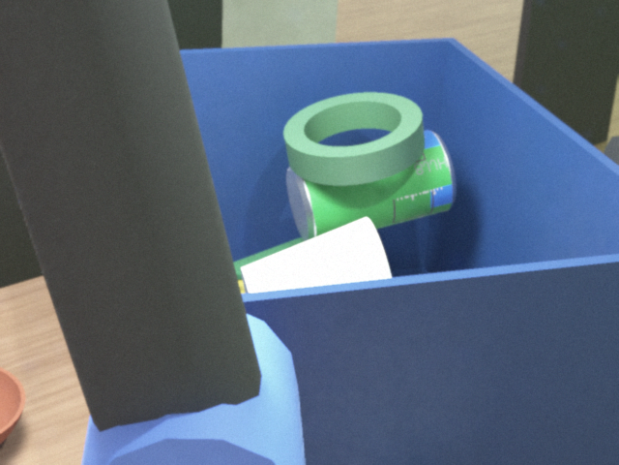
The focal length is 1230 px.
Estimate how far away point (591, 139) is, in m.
3.80
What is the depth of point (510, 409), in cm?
71.1
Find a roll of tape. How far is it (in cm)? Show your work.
Position in the image: (357, 158)
Opposite edges: (286, 150), (423, 127)
Apparent span = √((423 − 286)² + (150 − 127)²) = 139 px
True span ≈ 10.4 cm
Depth = focal length × true span ÷ apparent span = 1230 × 10.4 ÷ 139 = 92.0 cm
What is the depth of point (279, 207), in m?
1.06
